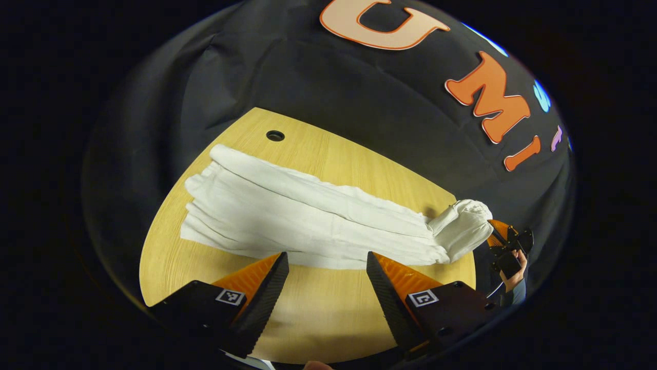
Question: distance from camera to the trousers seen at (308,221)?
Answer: 0.343 m

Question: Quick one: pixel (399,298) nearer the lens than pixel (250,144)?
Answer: yep

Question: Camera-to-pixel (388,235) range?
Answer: 0.403 m

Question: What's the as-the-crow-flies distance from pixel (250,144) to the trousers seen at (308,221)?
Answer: 0.297 m

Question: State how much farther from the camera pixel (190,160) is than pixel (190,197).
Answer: 0.209 m

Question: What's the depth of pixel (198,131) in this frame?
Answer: 0.402 m

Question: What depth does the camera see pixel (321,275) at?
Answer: 0.273 m

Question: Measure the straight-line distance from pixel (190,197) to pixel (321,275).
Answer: 0.319 m

